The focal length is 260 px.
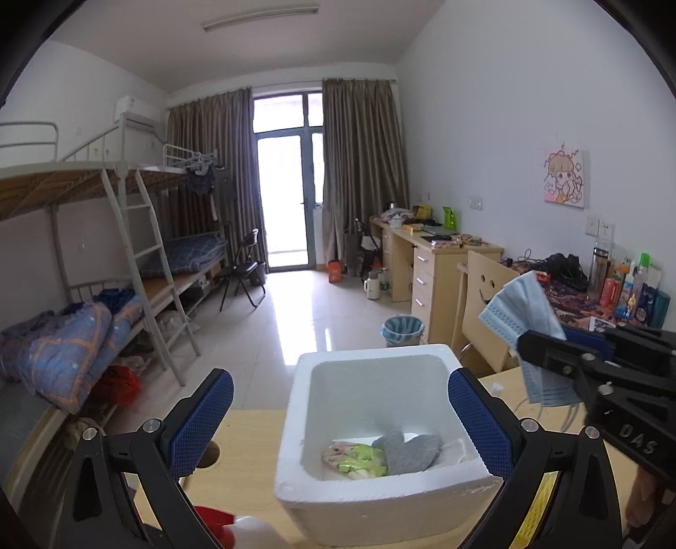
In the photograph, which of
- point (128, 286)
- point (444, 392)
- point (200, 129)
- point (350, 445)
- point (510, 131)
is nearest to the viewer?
point (444, 392)

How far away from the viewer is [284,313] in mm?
2405

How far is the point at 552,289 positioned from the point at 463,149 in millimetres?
1533

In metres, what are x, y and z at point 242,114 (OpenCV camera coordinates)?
(-1.282, -2.378, 2.658)

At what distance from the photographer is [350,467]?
0.247m

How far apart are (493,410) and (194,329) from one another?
7.882ft

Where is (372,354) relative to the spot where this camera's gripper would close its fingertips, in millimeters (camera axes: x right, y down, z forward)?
(35, 31, 145)

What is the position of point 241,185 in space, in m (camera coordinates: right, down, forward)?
(-1.274, -1.408, 2.998)

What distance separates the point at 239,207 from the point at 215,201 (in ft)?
1.483

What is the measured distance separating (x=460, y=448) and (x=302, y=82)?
3908mm

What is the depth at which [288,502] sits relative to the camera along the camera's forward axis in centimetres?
12.3

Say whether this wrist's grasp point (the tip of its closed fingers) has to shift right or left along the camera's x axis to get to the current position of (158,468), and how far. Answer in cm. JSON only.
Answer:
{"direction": "left", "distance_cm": 4.8}

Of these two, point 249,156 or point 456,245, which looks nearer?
point 456,245

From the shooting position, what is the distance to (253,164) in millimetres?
2985

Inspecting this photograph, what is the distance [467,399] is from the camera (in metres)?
0.088

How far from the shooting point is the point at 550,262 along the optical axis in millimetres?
892

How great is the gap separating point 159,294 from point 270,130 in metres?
2.700

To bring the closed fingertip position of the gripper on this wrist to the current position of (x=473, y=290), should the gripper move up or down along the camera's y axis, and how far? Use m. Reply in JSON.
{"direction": "up", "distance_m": 0.051}

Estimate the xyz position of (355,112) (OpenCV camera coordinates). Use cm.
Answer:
(20.6, -237.5, 278.8)

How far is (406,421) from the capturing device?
0.988 ft

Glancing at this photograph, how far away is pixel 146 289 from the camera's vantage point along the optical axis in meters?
1.756

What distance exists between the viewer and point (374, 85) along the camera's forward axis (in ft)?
8.754

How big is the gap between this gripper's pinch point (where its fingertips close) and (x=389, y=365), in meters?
0.157

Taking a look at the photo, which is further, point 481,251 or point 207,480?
point 481,251

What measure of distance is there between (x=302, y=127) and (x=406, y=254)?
2.272 metres

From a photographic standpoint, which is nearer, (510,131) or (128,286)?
(510,131)

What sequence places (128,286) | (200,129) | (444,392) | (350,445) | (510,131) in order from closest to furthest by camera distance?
(444,392)
(350,445)
(510,131)
(128,286)
(200,129)
